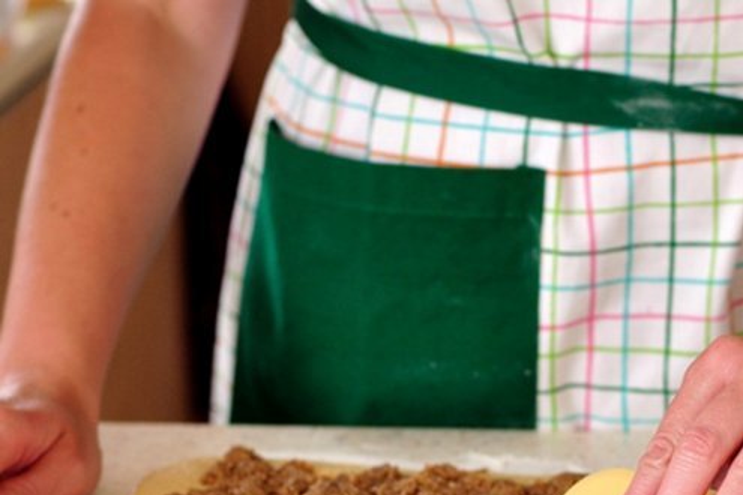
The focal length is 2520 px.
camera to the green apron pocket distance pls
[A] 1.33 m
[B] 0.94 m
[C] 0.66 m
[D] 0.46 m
[A] 1.33 m
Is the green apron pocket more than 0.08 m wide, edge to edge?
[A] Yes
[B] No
[A] Yes
